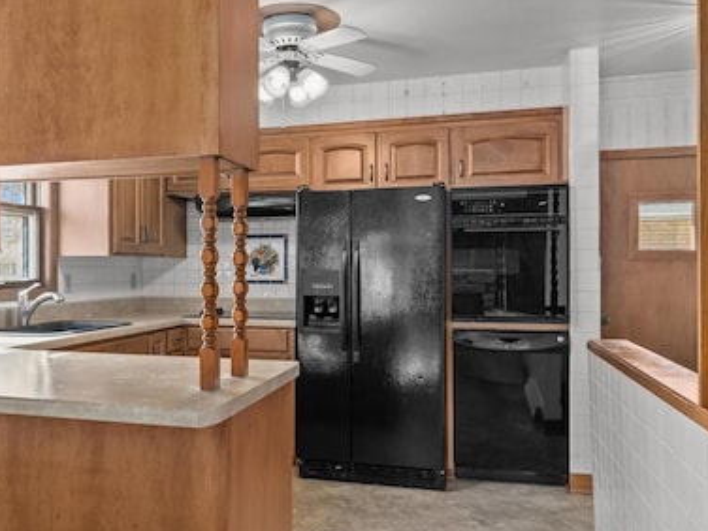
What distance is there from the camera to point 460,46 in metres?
3.94

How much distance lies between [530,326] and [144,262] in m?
2.82

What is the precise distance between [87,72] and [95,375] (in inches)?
35.1

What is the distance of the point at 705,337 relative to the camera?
1679 millimetres

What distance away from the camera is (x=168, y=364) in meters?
2.31

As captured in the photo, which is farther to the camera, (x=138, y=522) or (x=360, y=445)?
(x=360, y=445)

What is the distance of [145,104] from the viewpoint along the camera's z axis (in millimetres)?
1856

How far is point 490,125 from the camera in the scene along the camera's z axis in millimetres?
4370

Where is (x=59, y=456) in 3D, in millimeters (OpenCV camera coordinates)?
(-792, 515, 1812)

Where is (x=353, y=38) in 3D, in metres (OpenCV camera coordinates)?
(-0.01, -1.05, 3.26)

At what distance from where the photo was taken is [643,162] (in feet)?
15.3

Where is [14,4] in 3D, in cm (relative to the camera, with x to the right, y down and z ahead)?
(-99, -76, 193)

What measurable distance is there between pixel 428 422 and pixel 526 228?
1245 millimetres

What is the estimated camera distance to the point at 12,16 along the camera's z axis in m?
1.93

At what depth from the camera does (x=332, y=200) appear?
4.26 m

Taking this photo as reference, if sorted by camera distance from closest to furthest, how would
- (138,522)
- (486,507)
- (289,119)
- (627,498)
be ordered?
(138,522) < (627,498) < (486,507) < (289,119)

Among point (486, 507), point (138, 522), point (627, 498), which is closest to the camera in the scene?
point (138, 522)

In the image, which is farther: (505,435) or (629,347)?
(505,435)

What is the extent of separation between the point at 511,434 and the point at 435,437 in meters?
0.44

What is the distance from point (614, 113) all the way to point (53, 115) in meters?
3.78

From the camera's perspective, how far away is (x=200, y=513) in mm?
1742

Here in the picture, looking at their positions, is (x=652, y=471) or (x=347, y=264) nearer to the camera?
(x=652, y=471)

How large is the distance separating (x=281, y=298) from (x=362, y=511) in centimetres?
183
